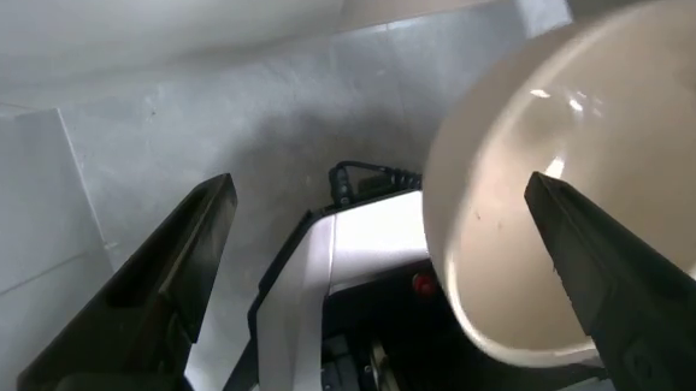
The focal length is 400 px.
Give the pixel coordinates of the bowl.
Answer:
[572, 164]

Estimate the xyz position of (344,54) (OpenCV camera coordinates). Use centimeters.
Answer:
(-0.5, -23.3, 65.6)

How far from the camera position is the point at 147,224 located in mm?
676

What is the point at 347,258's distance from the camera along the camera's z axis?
478mm

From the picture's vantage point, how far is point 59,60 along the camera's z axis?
0.325 metres

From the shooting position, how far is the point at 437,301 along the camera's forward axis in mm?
505

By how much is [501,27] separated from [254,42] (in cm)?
44.8

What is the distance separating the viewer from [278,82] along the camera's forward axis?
654 mm

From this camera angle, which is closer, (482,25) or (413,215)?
(413,215)

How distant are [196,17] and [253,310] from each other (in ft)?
1.123

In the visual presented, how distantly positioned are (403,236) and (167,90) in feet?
1.459

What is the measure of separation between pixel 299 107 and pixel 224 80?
0.414ft

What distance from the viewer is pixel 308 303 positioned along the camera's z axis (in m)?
0.475

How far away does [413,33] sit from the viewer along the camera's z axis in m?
0.656

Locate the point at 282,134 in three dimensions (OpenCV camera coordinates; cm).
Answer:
(-11.2, -10.4, 67.6)

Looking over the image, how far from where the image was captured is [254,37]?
0.411 meters

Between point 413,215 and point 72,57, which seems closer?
point 72,57

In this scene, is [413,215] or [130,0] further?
[413,215]
